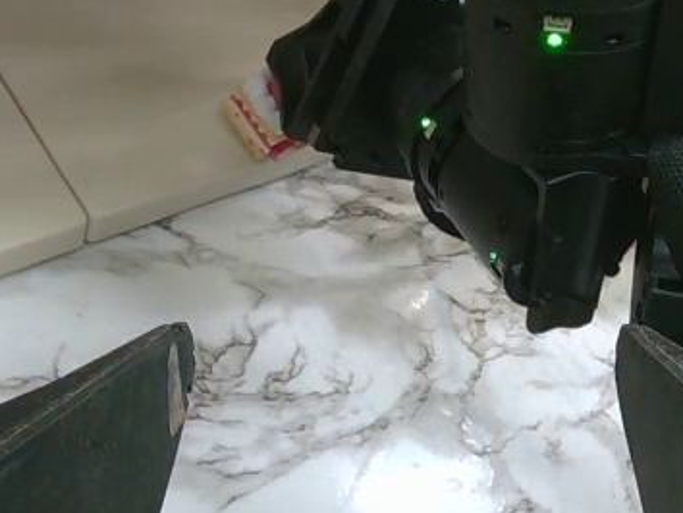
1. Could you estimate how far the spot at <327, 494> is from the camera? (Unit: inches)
14.7 inches
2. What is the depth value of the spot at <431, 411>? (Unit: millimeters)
420 millimeters
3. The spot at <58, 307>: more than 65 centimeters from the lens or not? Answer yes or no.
no
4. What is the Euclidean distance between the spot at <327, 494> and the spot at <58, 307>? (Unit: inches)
6.1 inches
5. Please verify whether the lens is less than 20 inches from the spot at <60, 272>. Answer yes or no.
yes
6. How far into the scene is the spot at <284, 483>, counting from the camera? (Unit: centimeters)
36.9 centimeters
